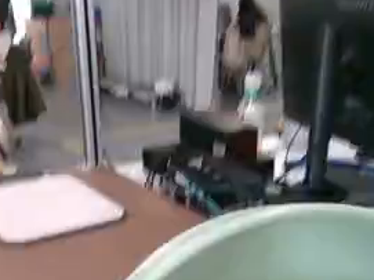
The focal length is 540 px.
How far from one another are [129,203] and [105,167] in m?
0.23

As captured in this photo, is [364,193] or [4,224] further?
[364,193]

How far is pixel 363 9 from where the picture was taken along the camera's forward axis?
0.94m

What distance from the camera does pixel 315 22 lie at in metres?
1.03

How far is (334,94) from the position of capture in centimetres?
99.3

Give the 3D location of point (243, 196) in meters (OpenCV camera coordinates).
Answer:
(0.100, 0.105, 0.991)

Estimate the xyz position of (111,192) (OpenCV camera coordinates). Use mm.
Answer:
(-149, 103, 1038)

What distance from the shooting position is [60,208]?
0.95 meters

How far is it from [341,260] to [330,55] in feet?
2.76

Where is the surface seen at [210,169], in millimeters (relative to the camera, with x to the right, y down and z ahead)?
(45, 61, 1112)

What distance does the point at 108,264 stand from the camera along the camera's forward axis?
2.478 ft

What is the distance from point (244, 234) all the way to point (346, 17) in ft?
2.82

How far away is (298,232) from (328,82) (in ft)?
2.77

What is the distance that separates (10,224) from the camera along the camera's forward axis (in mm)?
878

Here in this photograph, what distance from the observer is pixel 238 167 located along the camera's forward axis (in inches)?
44.28

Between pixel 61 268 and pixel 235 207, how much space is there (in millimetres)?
352

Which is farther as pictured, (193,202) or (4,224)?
(193,202)

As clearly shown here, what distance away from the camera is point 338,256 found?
0.19 m

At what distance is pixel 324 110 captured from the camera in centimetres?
99.6

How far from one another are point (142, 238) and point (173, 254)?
0.70m
